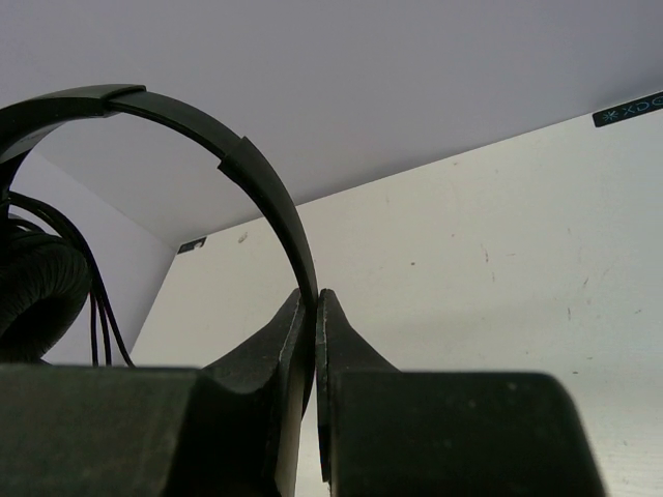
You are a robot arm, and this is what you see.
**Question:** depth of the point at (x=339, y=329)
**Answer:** 0.104 meters

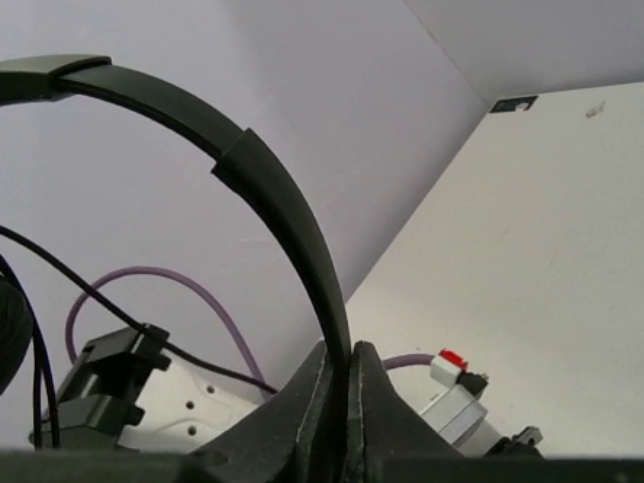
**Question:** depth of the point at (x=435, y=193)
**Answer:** 1.023 meters

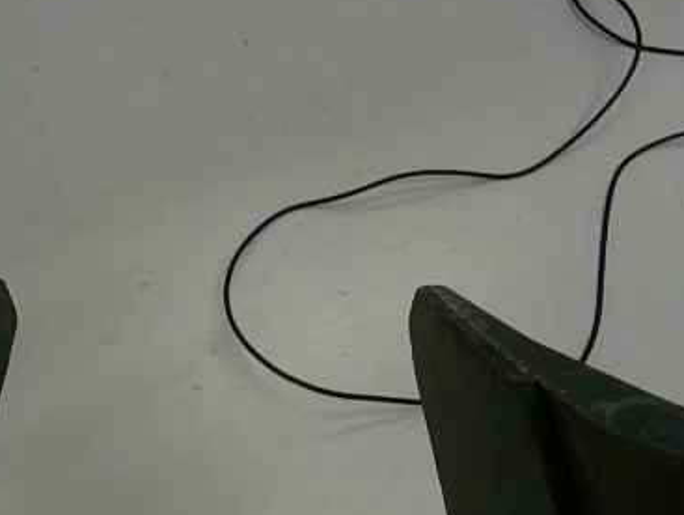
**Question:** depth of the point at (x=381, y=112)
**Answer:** 0.388 meters

